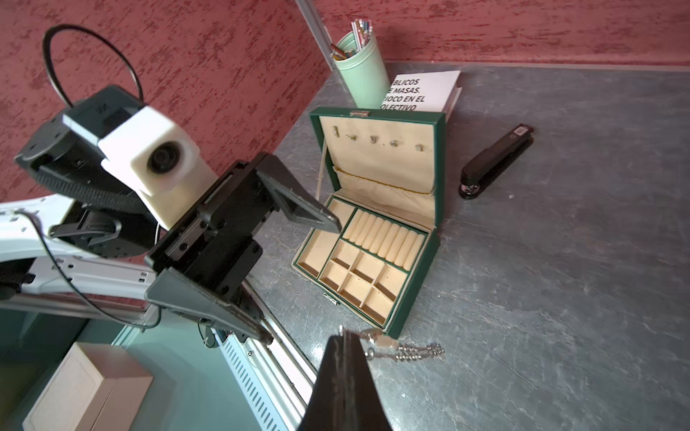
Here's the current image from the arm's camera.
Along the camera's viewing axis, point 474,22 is 53.0 centimetres out.
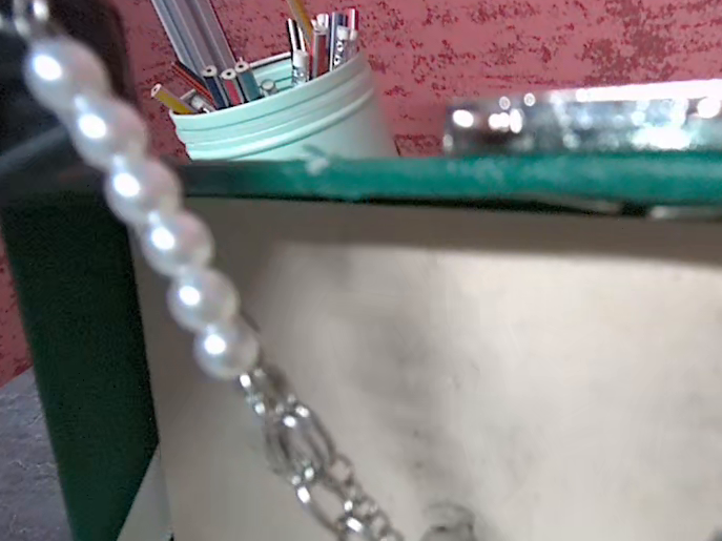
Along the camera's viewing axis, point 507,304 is 8.1 centimetres out.
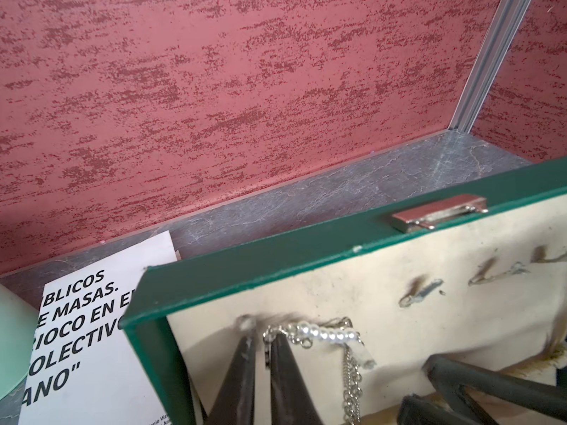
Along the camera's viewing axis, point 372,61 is 43.2 centimetres out.
